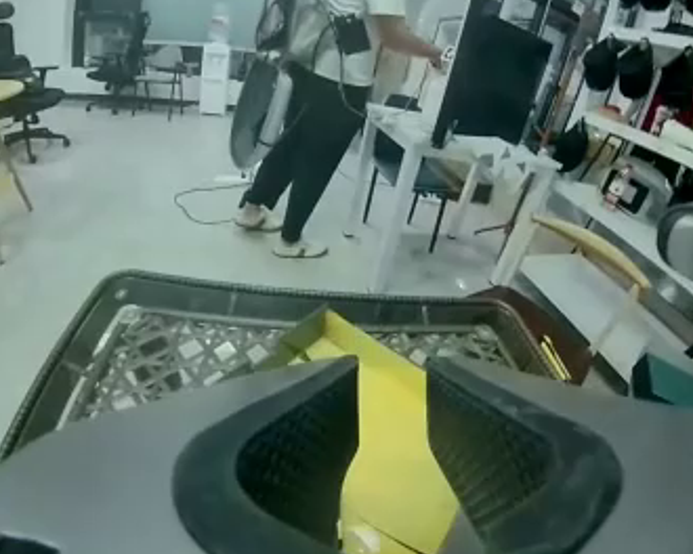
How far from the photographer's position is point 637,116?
96.1 cm

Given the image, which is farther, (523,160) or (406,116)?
(406,116)

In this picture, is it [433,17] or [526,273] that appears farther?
[433,17]

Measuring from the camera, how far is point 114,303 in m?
0.382

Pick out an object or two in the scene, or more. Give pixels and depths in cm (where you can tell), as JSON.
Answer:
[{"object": "yellow flat pack", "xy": [391, 464], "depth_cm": 27.6}, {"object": "dark wire-mesh basket", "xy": [68, 353]}, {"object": "person", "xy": [351, 74], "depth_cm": 100.1}]

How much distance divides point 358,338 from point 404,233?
1.686 meters

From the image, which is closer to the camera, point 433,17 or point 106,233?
point 106,233

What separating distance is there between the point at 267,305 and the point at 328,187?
197.7cm

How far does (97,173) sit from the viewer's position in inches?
74.23

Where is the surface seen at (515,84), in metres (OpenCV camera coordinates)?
(0.654, -0.730, 0.969)

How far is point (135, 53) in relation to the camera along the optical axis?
269.6 centimetres

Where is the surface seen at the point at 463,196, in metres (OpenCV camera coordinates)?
(0.746, -0.505, 1.888)

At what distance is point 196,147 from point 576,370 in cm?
293.6

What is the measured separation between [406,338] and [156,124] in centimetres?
353.4

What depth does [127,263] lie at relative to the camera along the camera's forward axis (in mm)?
1336

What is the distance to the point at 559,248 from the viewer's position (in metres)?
1.967

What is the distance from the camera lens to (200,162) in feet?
7.484

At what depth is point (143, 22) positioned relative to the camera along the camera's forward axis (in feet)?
8.371
